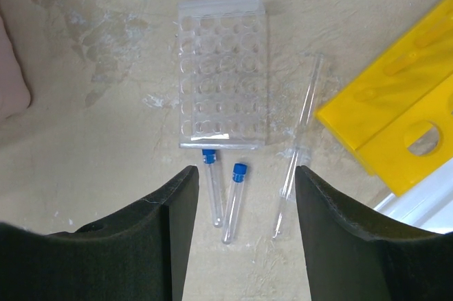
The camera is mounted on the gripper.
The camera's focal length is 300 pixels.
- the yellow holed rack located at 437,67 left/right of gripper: right
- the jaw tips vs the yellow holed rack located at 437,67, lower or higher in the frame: lower
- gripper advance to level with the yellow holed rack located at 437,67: 10.5 centimeters
